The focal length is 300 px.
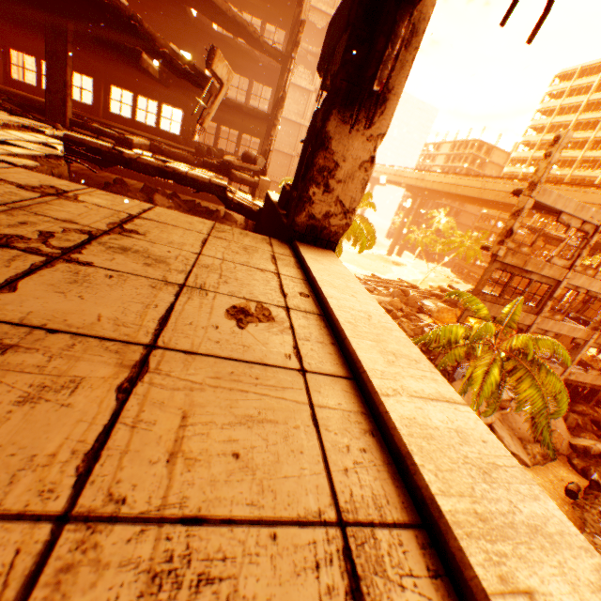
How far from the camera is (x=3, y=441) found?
628mm

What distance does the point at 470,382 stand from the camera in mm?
11922

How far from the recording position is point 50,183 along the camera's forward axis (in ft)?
8.00

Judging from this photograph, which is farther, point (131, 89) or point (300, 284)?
point (131, 89)

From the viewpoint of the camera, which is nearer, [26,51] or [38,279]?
[38,279]

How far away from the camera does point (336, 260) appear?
2848 mm

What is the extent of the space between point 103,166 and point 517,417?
2444 centimetres

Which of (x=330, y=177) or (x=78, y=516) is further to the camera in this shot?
(x=330, y=177)

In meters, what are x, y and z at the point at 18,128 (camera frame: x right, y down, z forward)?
(-5.19, -3.17, 5.53)

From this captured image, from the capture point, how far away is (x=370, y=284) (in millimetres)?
39562

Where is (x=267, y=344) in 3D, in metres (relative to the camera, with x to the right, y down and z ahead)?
(-0.14, 0.19, 1.28)

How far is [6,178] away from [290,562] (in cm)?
302

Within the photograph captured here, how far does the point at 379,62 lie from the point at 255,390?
255 cm

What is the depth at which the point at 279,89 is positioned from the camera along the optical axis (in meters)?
15.0

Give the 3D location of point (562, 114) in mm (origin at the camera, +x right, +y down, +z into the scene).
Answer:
(47821, -33962, 54750)

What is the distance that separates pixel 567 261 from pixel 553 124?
5946cm

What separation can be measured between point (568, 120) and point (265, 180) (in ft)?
228

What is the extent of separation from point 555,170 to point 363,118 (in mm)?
71556

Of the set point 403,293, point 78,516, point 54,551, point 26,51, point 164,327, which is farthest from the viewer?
point 403,293

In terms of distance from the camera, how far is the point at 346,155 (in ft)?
9.04

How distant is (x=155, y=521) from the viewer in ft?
1.92

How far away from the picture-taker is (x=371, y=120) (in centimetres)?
245

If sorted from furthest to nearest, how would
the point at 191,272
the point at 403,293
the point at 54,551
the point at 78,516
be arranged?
1. the point at 403,293
2. the point at 191,272
3. the point at 78,516
4. the point at 54,551
